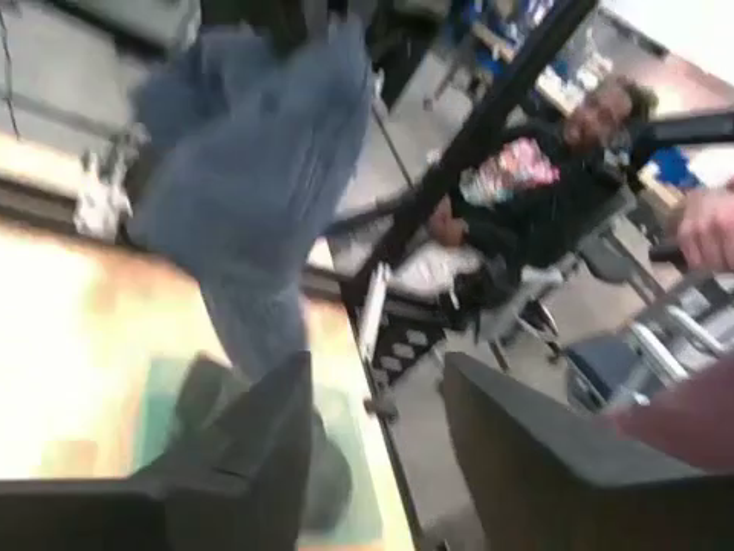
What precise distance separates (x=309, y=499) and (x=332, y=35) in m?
0.423

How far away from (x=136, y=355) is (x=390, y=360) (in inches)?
21.98

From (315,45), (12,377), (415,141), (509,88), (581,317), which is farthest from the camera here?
(415,141)

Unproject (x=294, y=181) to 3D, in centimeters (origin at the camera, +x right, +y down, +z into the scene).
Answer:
(-3.1, -3.9, 20.7)

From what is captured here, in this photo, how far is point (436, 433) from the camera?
82.09 inches

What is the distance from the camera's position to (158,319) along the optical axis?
62.2 centimetres

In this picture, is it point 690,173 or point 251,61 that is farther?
point 690,173

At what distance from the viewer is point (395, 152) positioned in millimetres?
4067

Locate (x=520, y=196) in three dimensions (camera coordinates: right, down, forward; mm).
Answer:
(534, -276, 1788)

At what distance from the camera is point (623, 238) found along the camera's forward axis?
427.2cm

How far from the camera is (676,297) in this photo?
370.9 cm

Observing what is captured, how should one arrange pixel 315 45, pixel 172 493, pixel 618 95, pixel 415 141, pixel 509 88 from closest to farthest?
1. pixel 172 493
2. pixel 315 45
3. pixel 509 88
4. pixel 618 95
5. pixel 415 141

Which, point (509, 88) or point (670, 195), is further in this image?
point (670, 195)

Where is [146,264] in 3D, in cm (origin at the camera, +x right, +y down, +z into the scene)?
(-31.3, -1.6, 67.5)

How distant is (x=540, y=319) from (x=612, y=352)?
3.839ft

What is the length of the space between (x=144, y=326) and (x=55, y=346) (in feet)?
0.350

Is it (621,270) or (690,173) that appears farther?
(690,173)

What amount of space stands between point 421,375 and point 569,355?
629 mm

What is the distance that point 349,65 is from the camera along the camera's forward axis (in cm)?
21.5

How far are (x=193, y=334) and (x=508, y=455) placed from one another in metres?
0.617

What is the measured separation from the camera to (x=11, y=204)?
0.595 metres

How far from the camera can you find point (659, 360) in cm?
177.3

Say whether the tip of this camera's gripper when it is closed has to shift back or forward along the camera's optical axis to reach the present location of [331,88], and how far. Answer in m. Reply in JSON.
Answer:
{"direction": "forward", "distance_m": 0.104}

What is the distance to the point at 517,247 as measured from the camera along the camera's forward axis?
5.624 ft

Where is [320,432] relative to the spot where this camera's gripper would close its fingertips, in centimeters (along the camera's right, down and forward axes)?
(-5.2, 14.7, 41.5)

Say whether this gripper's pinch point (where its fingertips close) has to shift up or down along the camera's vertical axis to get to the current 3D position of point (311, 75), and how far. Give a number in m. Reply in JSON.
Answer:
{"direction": "up", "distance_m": 0.107}

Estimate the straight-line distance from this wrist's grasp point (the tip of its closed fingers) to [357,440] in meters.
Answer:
0.527
